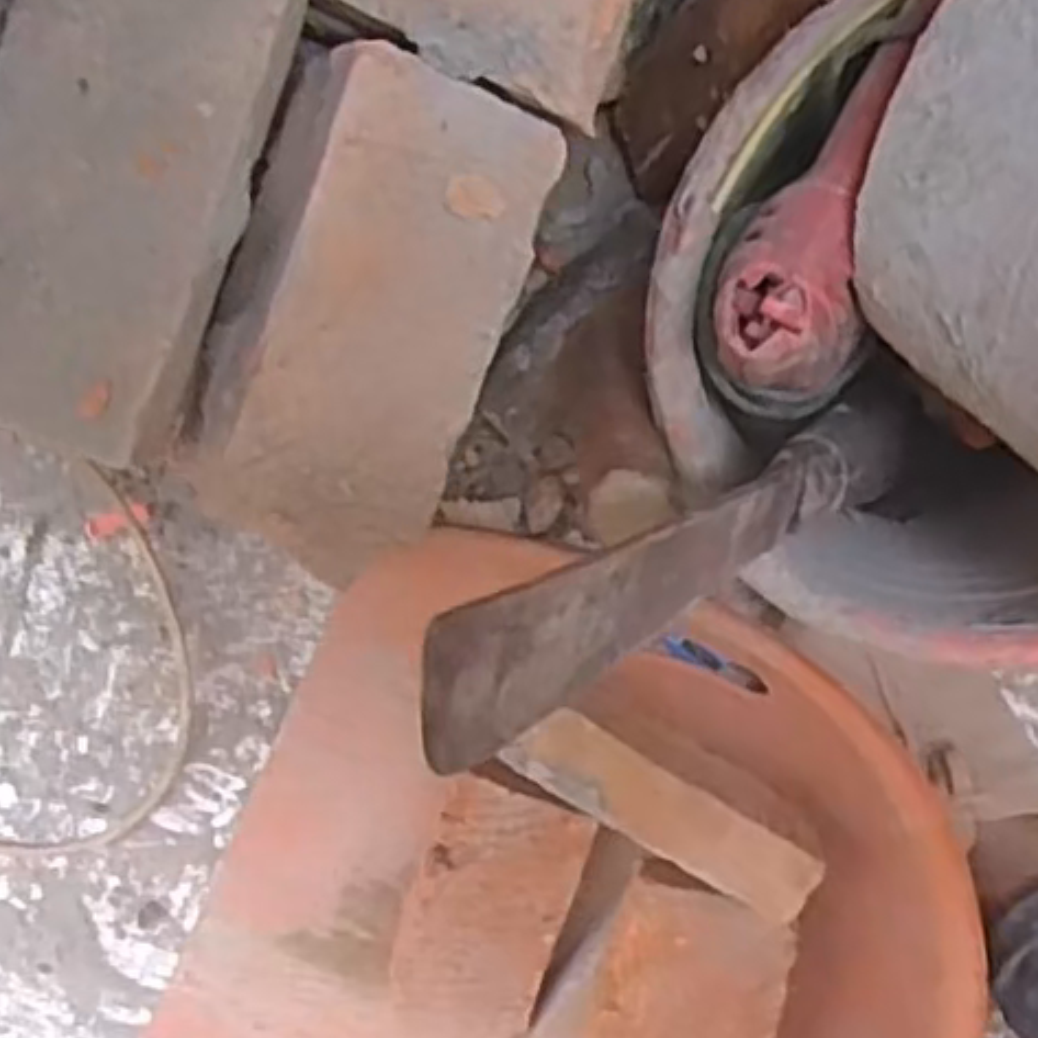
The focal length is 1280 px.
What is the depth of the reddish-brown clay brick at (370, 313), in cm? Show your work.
Opposite edges: (450, 78), (270, 540)
True span ≈ 19.7 cm
Span in the image = √((450 - 270)² + (540 - 78)²) = 496 px
Distance from the camera = focal length × true span / span in the image = 1280 × 19.7 / 496 = 50.8 cm
